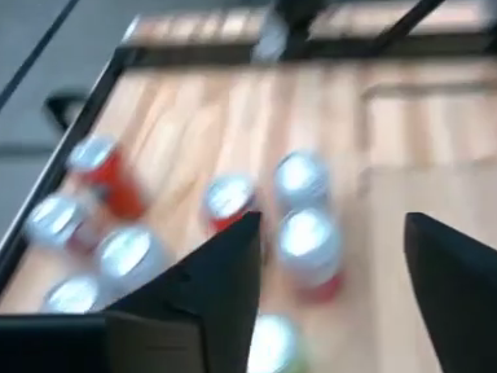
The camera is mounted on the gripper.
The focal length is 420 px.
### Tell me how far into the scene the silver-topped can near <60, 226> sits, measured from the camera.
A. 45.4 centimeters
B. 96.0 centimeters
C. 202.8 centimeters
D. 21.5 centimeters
A

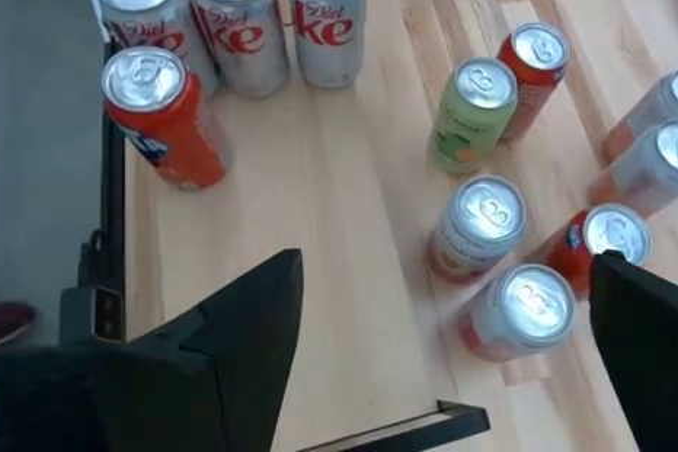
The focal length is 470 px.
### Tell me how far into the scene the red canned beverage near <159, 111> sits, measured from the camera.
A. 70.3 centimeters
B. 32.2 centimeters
B

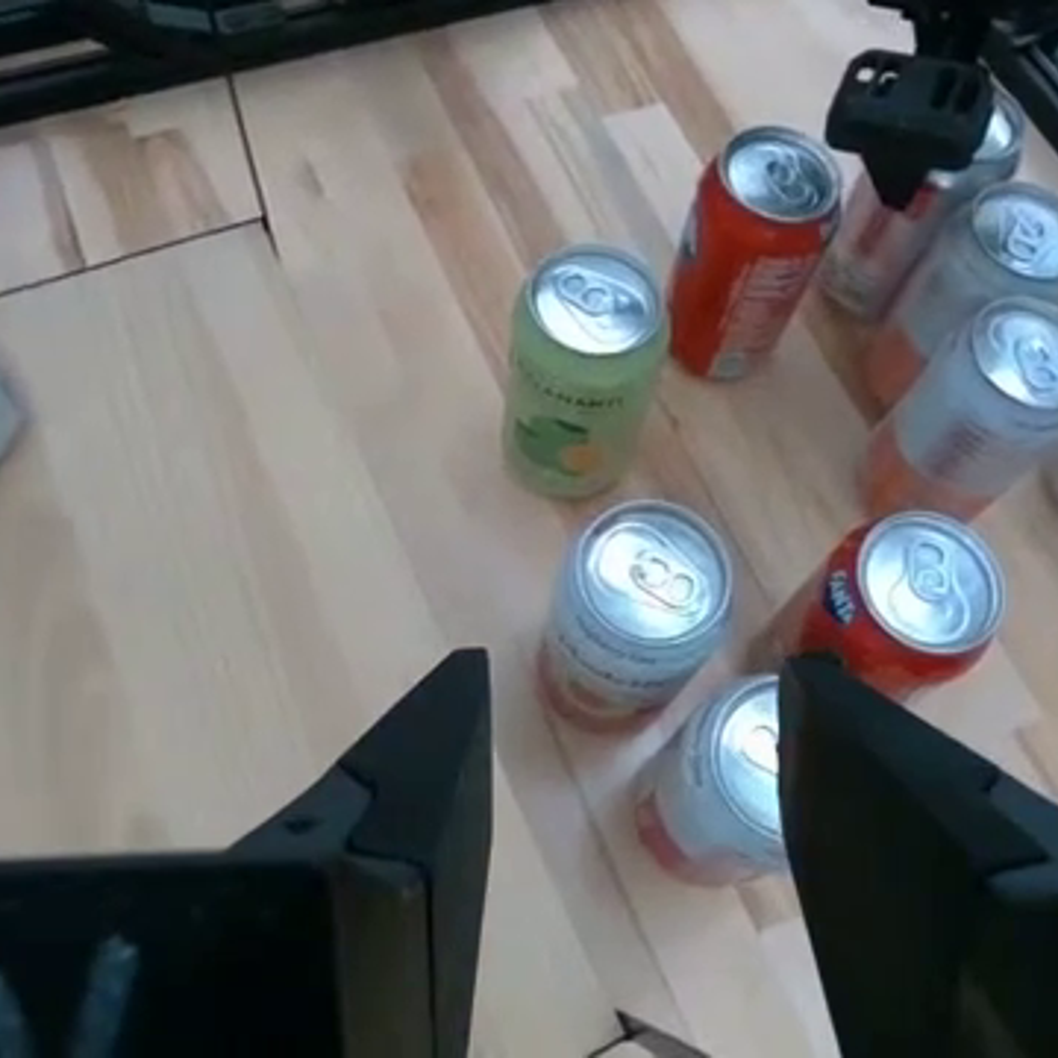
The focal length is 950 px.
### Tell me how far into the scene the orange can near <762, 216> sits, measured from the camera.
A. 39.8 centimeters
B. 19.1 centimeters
A

